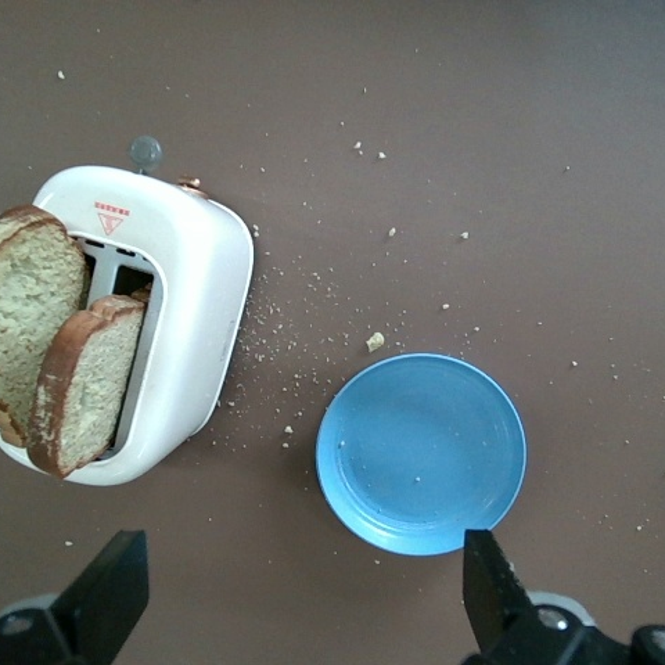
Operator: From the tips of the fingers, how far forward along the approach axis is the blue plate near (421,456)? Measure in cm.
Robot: 35.2cm.
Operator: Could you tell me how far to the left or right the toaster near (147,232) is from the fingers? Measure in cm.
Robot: Left by 11.8cm.
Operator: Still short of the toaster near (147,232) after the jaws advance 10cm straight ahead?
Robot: Yes.
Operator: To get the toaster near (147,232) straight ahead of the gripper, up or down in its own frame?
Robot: Up.
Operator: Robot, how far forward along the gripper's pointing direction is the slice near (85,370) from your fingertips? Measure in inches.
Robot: 5.5in.
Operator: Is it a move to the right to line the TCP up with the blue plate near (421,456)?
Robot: Yes.
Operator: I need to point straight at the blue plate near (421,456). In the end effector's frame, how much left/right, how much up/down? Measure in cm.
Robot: Right by 8.7cm, then down by 8.4cm.
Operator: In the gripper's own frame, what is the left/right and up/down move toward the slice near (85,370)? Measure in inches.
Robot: Left by 5.3in, then up by 1.3in.
